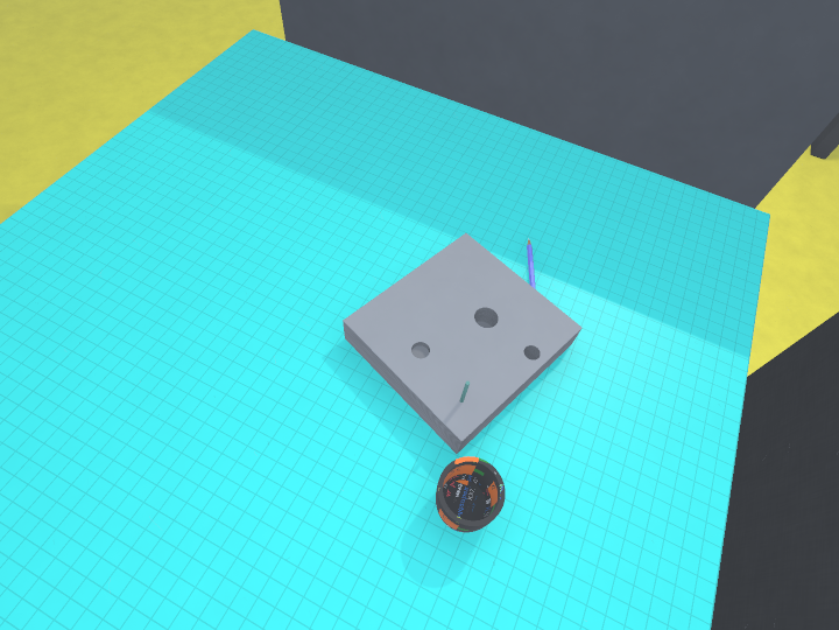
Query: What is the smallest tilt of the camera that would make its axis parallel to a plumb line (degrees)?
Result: 32°
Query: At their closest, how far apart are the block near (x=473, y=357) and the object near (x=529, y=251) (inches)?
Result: 0.3 inches
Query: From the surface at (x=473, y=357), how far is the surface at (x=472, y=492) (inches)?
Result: 5.3 inches
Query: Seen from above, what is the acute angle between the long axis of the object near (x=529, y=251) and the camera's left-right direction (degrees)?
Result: 87°
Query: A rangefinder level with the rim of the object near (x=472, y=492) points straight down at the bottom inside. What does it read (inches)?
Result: 2.0 inches
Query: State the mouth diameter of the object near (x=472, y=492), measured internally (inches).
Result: 2.0 inches
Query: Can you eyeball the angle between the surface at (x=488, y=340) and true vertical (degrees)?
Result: 90°
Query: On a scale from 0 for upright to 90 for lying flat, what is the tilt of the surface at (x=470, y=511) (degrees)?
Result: 90°
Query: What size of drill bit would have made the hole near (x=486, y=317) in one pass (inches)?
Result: 1.1 inches
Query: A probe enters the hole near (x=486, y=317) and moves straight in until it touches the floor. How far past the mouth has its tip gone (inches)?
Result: 1.2 inches
